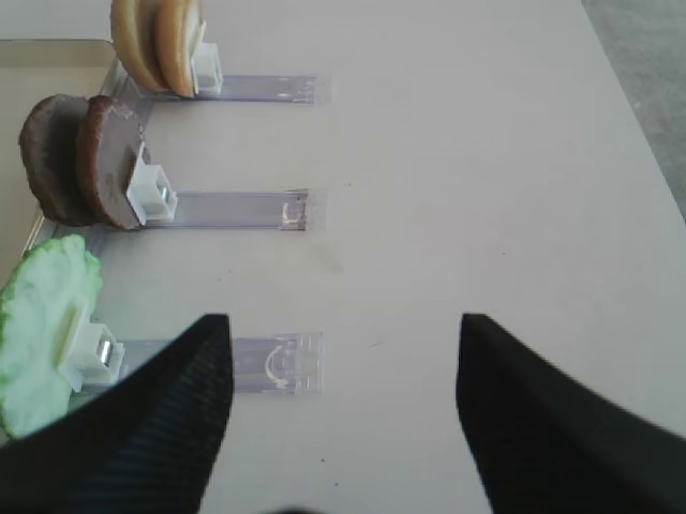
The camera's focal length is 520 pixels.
Operator: Before grasping the spare lettuce leaf @ (46, 322), does the gripper need to go left?
1) No
2) Yes
Robot: 2
Operator: The spare lettuce leaf @ (46, 322): how far in front of the fingers, along the direction the hand points?
1) 0.212 meters
2) 0.053 meters
3) 0.027 meters
4) 0.106 meters
Robot: 4
